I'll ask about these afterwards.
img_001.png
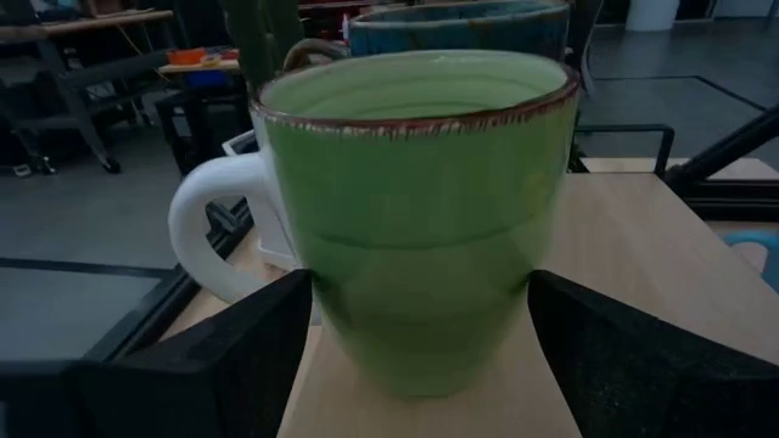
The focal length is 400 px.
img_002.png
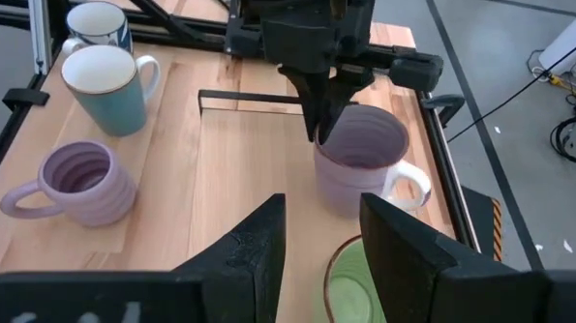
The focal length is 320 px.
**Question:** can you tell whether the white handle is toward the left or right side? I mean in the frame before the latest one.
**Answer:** Left.

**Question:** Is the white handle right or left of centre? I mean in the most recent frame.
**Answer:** Right.

